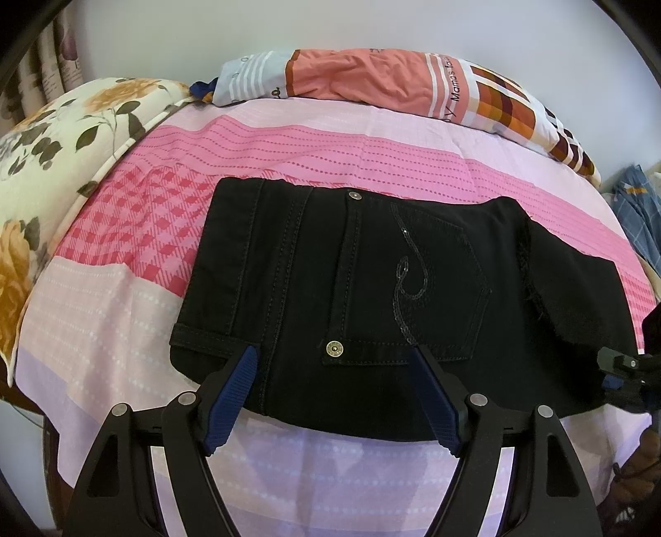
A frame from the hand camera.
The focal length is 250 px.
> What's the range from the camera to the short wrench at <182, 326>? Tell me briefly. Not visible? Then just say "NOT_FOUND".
NOT_FOUND
